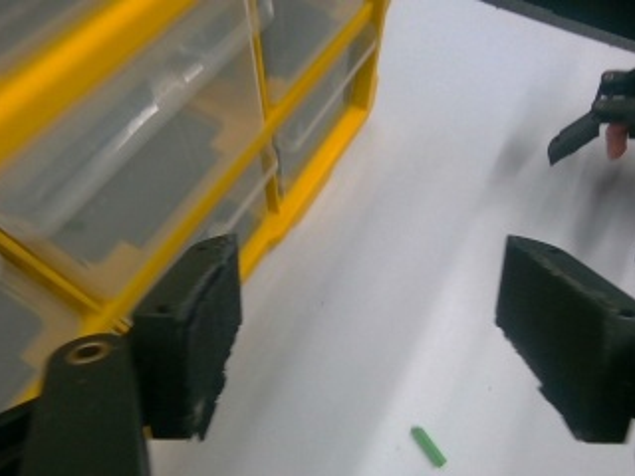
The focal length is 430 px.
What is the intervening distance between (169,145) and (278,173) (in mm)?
112

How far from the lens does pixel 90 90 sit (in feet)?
0.392

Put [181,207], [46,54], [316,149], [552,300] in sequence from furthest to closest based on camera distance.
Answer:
[316,149] > [181,207] > [46,54] > [552,300]

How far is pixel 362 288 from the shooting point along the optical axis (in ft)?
1.034

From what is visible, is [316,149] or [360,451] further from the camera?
[316,149]

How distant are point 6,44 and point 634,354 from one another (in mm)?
148

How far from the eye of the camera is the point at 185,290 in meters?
0.077

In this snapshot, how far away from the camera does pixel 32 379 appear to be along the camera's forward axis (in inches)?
6.35

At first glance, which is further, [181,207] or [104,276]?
[181,207]

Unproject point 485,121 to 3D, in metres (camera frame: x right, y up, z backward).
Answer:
(0.154, 0.107, -0.390)

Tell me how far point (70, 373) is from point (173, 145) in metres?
0.118

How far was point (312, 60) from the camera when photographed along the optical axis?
238 mm

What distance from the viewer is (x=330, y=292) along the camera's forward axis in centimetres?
31.3

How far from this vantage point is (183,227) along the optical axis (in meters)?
0.198

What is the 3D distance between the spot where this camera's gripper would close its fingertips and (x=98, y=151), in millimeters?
84

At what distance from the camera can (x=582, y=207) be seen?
351 mm

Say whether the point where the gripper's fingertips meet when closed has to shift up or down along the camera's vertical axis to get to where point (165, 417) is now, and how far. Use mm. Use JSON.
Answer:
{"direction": "down", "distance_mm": 22}

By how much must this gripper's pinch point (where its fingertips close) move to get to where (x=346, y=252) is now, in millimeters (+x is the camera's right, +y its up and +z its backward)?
(8, -4, -215)

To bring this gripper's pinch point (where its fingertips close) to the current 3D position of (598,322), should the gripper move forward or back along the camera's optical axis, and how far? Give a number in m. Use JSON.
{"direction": "back", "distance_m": 0.044}

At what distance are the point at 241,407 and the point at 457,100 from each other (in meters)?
0.324

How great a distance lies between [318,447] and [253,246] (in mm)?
136

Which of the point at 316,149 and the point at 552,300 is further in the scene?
the point at 316,149

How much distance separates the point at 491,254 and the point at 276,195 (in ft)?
0.566

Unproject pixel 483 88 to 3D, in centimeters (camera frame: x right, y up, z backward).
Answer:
(16.0, 14.4, -40.7)

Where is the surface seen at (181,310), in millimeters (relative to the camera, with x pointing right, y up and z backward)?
(-22, -12, -71)

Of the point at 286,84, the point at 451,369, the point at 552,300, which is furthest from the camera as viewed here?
the point at 451,369

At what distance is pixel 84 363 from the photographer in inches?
2.55
